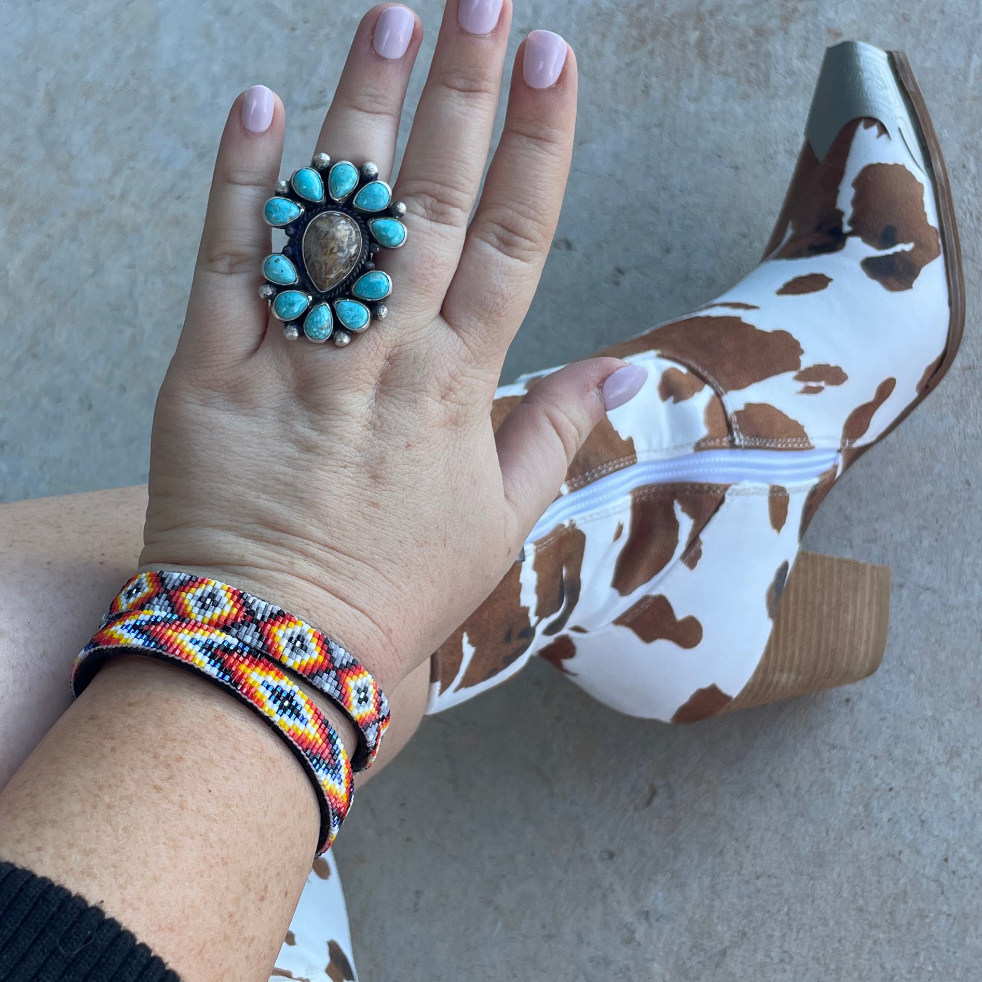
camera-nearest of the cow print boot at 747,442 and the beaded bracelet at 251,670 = the beaded bracelet
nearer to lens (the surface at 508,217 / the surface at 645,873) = the surface at 508,217
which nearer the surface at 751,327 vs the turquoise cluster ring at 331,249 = the turquoise cluster ring at 331,249
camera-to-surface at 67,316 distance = 73.8 cm
